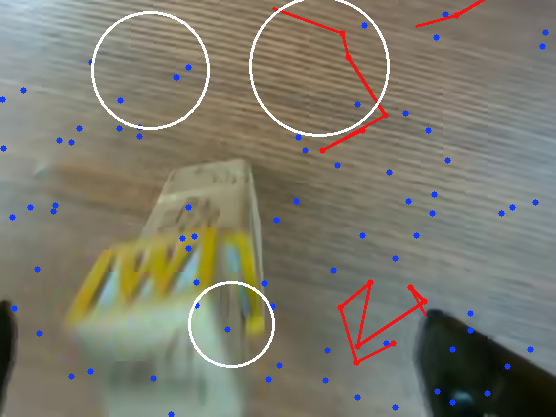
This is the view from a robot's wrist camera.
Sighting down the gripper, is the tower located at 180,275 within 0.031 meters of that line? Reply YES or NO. YES
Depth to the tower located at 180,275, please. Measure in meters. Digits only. 0.094
